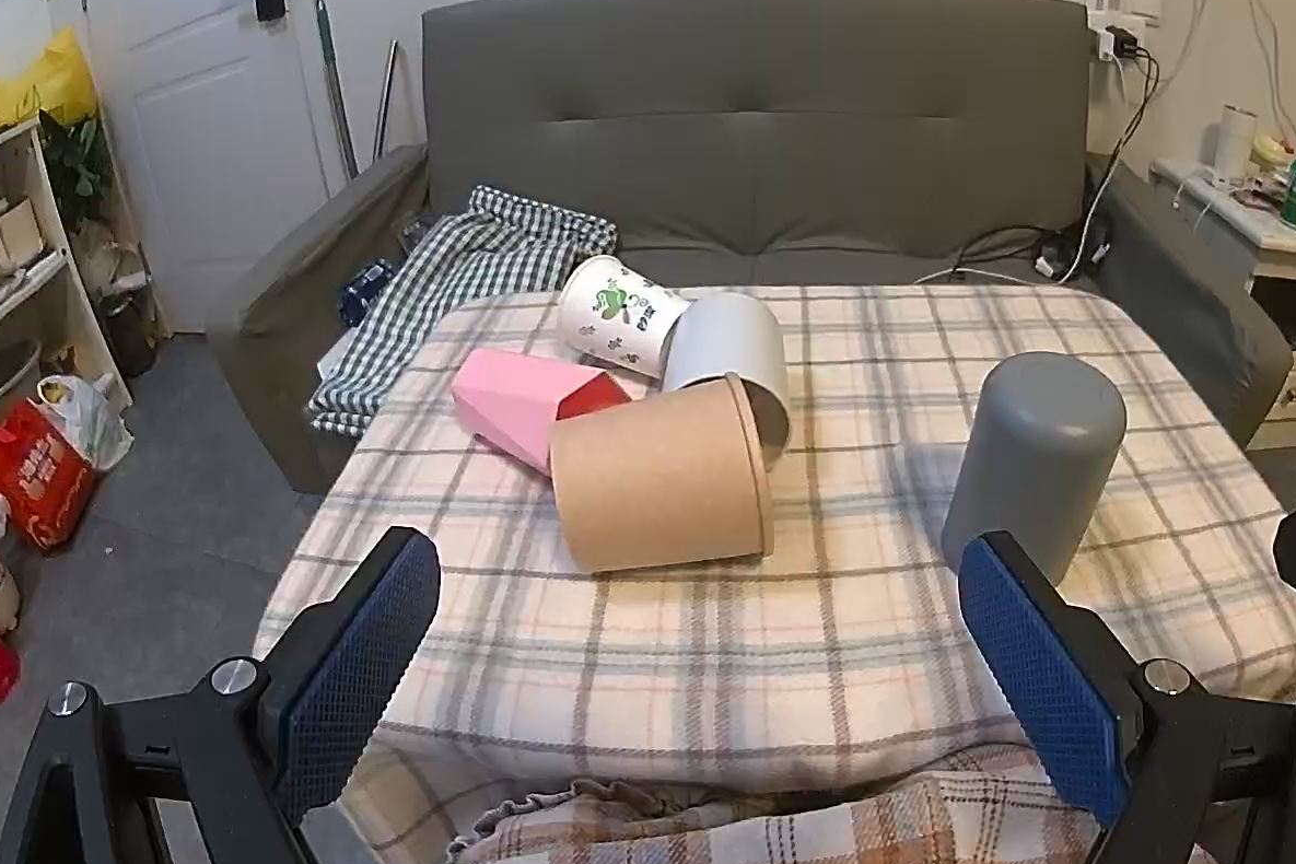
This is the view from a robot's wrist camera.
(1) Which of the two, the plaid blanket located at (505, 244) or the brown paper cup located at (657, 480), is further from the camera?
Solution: plaid blanket
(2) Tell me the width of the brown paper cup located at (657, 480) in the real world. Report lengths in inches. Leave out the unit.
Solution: 3
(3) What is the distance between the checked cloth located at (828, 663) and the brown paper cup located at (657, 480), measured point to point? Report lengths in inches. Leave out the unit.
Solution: 4
